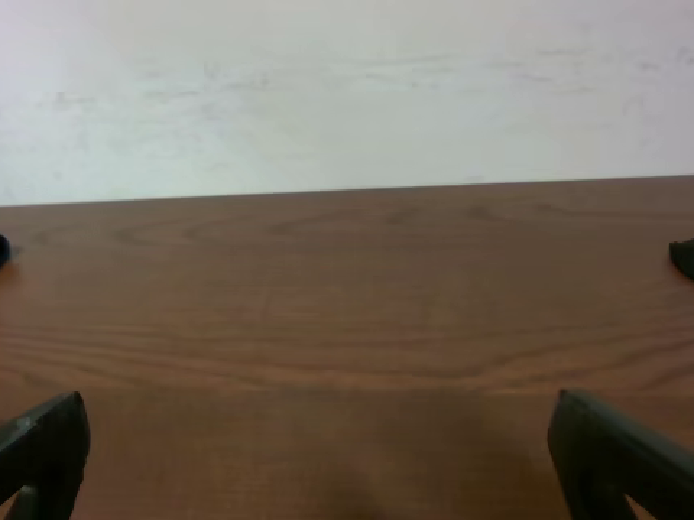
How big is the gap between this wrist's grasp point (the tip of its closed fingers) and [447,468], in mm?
202

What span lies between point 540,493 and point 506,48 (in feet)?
1.485

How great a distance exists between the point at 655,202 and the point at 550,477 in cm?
38.7

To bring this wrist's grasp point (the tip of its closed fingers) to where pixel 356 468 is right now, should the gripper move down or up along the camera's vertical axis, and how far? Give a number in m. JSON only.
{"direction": "down", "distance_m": 0.086}

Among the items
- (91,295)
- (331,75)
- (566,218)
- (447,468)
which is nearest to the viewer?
(447,468)

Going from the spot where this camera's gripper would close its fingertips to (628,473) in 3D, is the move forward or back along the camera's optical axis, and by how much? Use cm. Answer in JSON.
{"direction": "back", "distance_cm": 1.9}

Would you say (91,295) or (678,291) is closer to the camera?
(678,291)

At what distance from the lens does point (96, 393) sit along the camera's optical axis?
0.329 m

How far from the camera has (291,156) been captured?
602 millimetres

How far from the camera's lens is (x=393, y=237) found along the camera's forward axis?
1.633ft

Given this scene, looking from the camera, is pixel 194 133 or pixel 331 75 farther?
pixel 194 133

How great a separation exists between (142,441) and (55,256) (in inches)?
12.69

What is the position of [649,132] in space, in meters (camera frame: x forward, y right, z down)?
(0.565, 0.351, -0.149)

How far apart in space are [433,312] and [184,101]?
407mm

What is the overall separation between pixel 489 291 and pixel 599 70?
308 millimetres

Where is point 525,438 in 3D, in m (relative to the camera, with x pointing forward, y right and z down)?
(0.282, 0.104, 0.105)

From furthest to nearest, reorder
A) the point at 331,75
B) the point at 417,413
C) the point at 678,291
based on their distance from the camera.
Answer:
the point at 331,75, the point at 678,291, the point at 417,413

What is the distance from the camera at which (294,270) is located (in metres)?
0.454

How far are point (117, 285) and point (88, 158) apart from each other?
26.7 centimetres

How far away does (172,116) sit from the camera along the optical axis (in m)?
0.582

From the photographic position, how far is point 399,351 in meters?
0.351

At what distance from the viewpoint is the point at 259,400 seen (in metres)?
0.317

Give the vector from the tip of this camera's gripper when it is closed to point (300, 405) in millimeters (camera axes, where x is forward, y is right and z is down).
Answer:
(218, -25, 63)

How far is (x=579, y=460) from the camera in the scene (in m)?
0.089

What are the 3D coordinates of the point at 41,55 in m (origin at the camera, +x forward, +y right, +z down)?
(0.549, -0.378, -0.253)

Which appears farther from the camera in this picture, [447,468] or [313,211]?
[313,211]

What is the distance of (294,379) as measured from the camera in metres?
0.332
